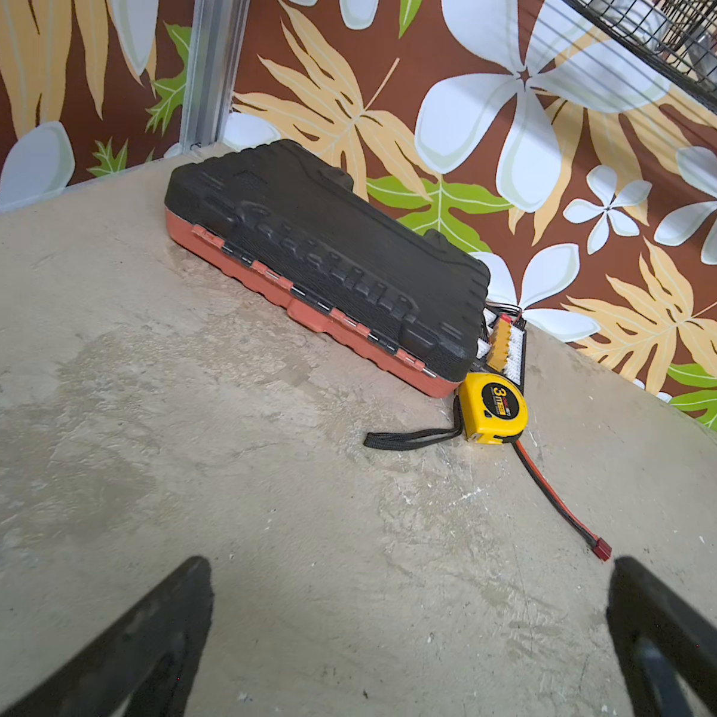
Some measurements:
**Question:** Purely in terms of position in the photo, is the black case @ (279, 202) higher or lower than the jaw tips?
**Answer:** higher

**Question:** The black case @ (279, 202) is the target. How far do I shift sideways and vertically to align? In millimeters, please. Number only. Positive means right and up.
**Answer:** (-104, 43)

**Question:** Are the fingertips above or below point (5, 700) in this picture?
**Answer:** above

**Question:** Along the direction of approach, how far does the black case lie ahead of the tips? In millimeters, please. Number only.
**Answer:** 287

